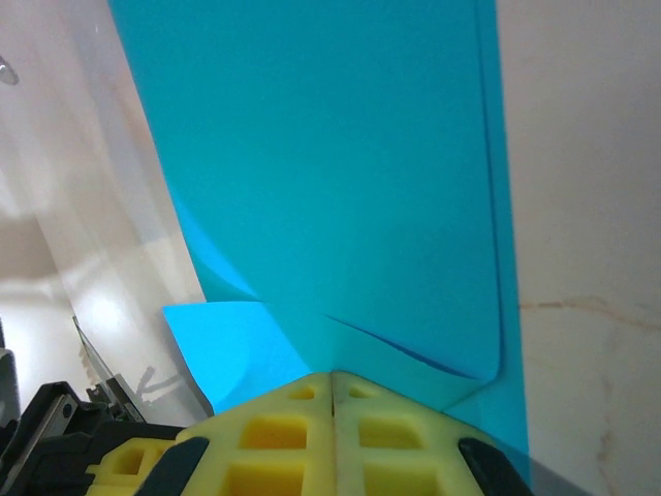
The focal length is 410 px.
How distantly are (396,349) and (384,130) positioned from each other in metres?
0.04

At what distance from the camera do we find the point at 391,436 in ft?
0.24

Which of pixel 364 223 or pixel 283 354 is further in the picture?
pixel 283 354

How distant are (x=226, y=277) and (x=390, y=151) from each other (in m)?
0.07

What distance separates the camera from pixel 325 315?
0.289 ft

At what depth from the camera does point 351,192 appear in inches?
2.75

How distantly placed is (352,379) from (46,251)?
672 millimetres

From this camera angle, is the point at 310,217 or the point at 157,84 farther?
the point at 157,84

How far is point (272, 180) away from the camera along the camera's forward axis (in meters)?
0.09

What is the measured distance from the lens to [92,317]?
1.491 ft

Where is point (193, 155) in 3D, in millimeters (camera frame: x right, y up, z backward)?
(-35, 24, -104)

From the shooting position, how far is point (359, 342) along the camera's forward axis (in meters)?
0.08

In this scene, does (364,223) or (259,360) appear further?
(259,360)

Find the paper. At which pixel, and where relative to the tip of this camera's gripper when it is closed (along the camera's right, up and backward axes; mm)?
(331,176), offset (-1, 46, 22)

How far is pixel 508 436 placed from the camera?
0.205 feet

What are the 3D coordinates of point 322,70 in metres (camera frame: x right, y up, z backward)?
(-0.001, 0.029, -0.065)

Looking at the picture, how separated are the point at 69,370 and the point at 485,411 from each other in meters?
0.75

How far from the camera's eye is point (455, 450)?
61 millimetres
